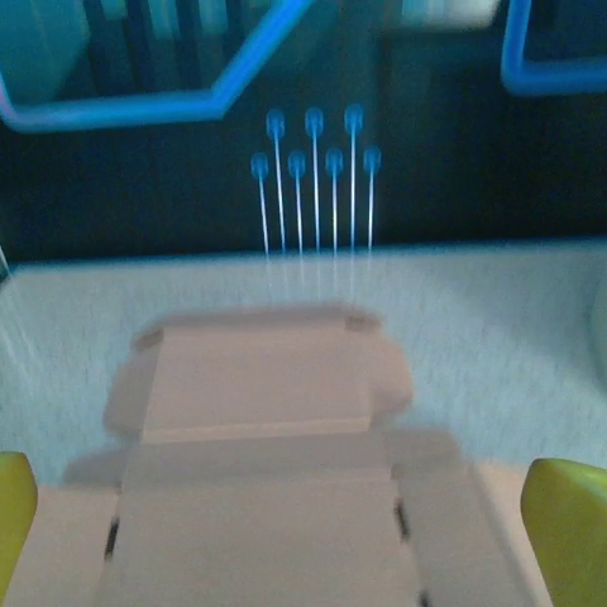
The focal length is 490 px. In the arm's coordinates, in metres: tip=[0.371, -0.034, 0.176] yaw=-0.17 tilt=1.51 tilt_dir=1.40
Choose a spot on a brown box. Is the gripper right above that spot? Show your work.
Brown box: at (263, 430)
Spot straight below the gripper: below the image
Error right in the image ~ -0.016 m
Error up in the image ~ 0.157 m
Image right, in the arm's axes = (cos(yaw), sin(yaw)) = (cos(-0.17), sin(-0.17)) = (0.986, -0.169)
Image up, in the arm's axes = (-sin(yaw), cos(yaw)) = (0.169, 0.986)
Move = error right * image right + error up * image up = -0.016 * (0.986, -0.169) + 0.157 * (0.169, 0.986) = (0.011, 0.158) m
Target = tip + move = (0.371, -0.034) + (0.011, 0.158) = (0.382, 0.124) m
Distance to move = sqrt(0.011**2 + 0.158**2) = 0.158 m
Lined up (within 0.02 m)? 0.158 >= 0.02, so no
